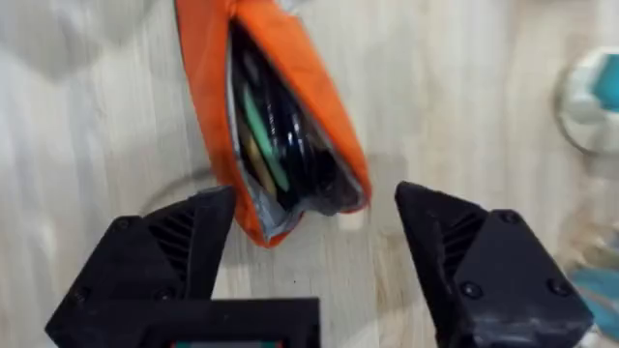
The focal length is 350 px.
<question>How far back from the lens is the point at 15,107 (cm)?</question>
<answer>About 28.8 cm</answer>
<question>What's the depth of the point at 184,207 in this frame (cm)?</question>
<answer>About 15.8 cm</answer>
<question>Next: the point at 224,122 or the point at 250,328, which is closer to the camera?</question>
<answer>The point at 250,328</answer>
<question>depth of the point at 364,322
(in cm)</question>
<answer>About 33.5 cm</answer>
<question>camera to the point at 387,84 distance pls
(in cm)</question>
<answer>About 31.7 cm</answer>
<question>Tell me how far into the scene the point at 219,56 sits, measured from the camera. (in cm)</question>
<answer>About 21.6 cm</answer>
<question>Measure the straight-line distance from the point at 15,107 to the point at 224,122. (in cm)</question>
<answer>About 19.8 cm</answer>
